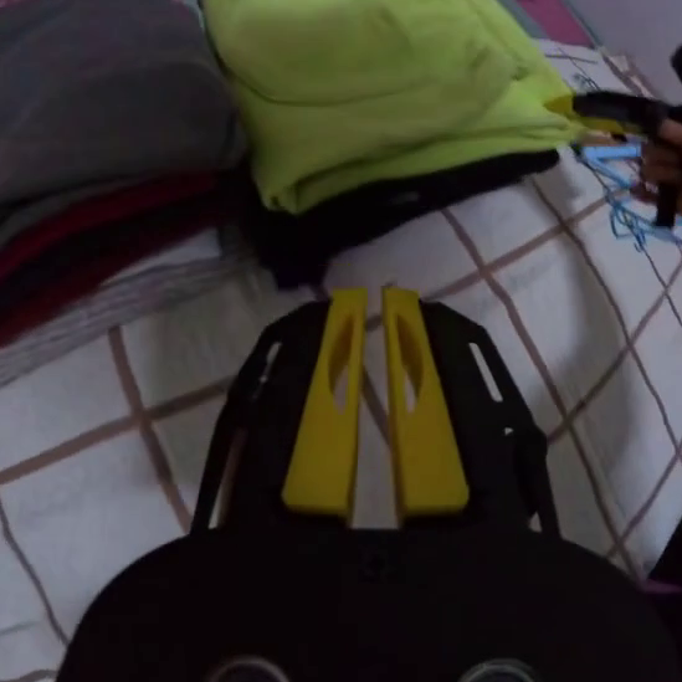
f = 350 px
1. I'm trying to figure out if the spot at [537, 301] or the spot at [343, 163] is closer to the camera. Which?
The spot at [343, 163]
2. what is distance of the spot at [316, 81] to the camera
19.6 centimeters
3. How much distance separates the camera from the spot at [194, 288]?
29.0 centimeters
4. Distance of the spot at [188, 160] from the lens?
15.0 centimeters
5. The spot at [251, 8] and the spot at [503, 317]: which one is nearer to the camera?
The spot at [251, 8]
